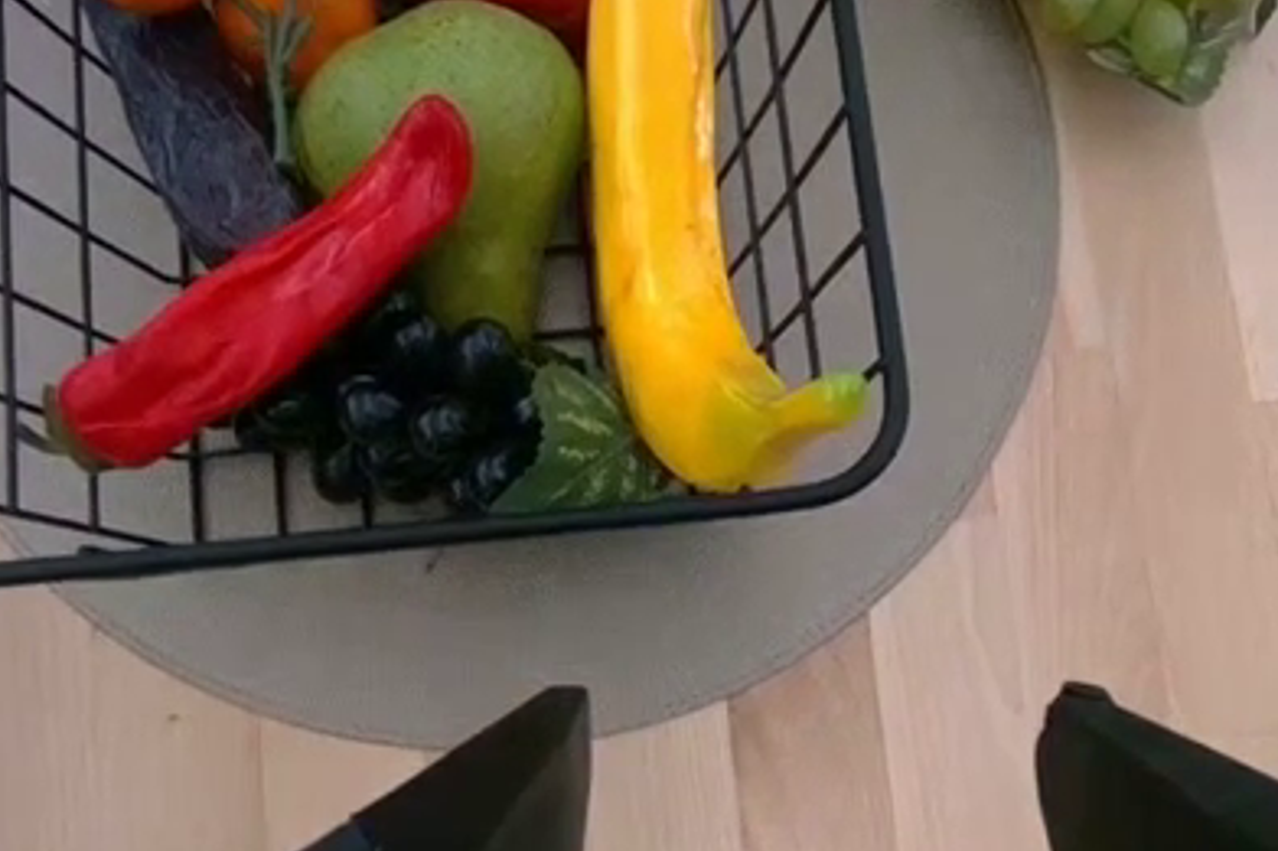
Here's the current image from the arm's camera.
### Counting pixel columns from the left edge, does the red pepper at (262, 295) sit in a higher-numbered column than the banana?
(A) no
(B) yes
A

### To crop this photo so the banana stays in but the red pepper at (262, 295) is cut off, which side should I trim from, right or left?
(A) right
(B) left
B

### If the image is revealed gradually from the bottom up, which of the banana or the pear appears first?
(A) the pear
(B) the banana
B

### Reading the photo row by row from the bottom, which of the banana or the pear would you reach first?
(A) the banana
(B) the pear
A

